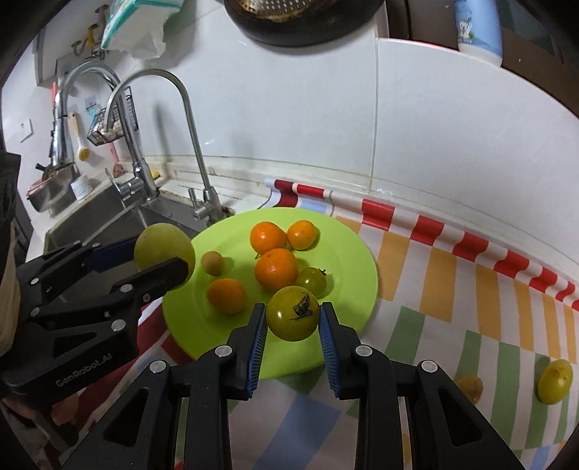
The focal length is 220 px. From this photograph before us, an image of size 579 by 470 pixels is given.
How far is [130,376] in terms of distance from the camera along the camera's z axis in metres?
0.144

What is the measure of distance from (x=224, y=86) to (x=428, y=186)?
0.345m

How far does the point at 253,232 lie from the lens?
0.235 meters

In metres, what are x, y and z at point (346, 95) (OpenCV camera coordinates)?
(0.065, -0.184, 0.217)

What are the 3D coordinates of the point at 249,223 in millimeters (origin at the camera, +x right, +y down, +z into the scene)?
(-56, -33, 285)

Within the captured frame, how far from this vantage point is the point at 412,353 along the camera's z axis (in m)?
0.157

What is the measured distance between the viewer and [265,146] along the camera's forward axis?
12.95 inches

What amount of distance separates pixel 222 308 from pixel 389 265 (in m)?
0.182

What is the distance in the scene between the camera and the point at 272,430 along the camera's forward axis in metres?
0.122

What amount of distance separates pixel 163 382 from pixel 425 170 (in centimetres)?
29.8

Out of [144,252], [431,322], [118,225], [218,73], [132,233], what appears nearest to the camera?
[144,252]

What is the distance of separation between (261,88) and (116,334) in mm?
335

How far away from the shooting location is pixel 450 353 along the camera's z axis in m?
0.148

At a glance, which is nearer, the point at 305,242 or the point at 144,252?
the point at 144,252

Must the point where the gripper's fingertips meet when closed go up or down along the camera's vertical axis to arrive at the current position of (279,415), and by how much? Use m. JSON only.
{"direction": "down", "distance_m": 0.086}

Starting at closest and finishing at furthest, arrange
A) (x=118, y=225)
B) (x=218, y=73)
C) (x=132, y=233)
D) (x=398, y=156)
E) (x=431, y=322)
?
1. (x=431, y=322)
2. (x=398, y=156)
3. (x=218, y=73)
4. (x=132, y=233)
5. (x=118, y=225)

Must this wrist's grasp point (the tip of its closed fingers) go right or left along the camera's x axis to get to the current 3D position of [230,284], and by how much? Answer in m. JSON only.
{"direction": "left", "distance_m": 0.056}

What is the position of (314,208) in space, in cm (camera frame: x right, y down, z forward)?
(3.2, -5.9, 32.3)

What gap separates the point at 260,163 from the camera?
0.354 metres

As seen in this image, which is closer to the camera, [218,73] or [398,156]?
[398,156]

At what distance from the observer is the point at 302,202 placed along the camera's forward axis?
13.11 inches

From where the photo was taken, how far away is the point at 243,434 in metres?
0.119

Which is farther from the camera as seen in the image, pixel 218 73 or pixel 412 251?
pixel 218 73

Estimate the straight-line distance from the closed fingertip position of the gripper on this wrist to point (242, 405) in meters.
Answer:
0.093

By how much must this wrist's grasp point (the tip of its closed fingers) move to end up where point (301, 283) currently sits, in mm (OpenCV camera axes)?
(7, -6, 68)

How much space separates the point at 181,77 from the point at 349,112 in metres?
0.350

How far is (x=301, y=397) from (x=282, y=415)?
2.1cm
